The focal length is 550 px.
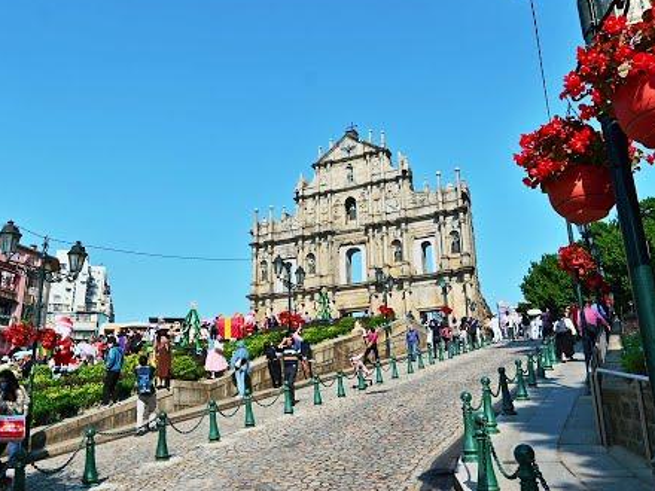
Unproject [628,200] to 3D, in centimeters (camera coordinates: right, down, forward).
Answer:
(167, -25, 311)

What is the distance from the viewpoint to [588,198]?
366cm

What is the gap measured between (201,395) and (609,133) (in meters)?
14.6

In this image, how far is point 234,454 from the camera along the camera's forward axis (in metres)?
9.43

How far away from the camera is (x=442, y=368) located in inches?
806

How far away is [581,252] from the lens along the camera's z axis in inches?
449

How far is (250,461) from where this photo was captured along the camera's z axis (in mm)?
8735

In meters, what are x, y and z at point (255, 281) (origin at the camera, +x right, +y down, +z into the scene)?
(-7.40, 3.72, 55.58)

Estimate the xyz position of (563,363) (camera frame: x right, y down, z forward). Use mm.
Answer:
(7582, 3813, 18003)

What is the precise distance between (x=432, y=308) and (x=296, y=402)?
34263 millimetres

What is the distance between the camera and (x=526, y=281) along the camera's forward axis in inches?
1766

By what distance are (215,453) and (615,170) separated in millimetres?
8556

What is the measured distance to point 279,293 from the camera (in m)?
53.1

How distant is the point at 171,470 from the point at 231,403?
6261mm

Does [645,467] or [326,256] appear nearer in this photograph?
[645,467]

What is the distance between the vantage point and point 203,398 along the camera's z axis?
15.9 meters

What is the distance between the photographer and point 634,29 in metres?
2.89

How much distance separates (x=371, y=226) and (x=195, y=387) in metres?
37.9

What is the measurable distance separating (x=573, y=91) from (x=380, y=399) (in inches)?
478

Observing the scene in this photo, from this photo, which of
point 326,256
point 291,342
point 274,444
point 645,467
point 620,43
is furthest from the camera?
point 326,256

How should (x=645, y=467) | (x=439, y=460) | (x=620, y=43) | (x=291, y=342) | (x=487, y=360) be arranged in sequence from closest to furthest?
(x=620, y=43) < (x=645, y=467) < (x=439, y=460) < (x=291, y=342) < (x=487, y=360)

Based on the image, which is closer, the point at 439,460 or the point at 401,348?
the point at 439,460

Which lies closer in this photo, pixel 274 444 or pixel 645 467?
pixel 645 467
